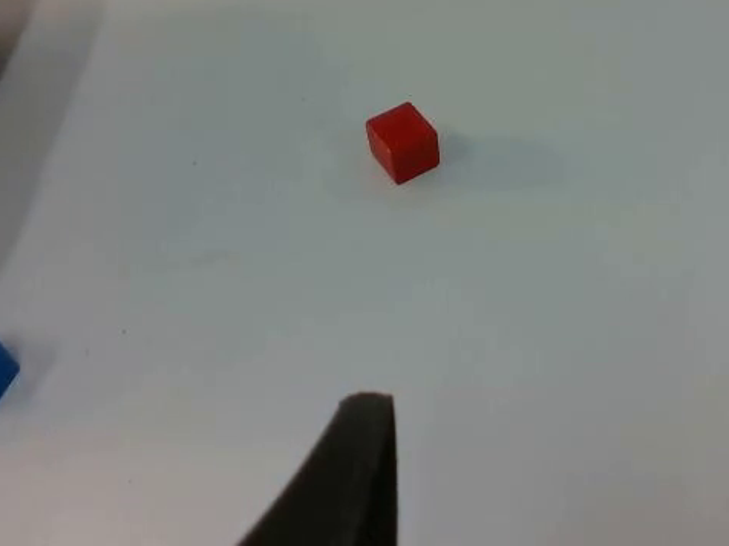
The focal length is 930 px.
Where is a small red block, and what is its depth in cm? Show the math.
Pixel: (402, 143)
Opposite edges: (388, 111), (420, 175)
Apparent size = sqrt((420 - 388)**2 + (175 - 111)**2) = 72 px
True size ~ 4.0 cm
Depth = focal length * true size / apparent size = 930 * 4.0 / 72 = 51.7 cm
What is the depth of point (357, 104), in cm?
56.1
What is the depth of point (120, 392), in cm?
44.4
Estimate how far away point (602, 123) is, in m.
0.537
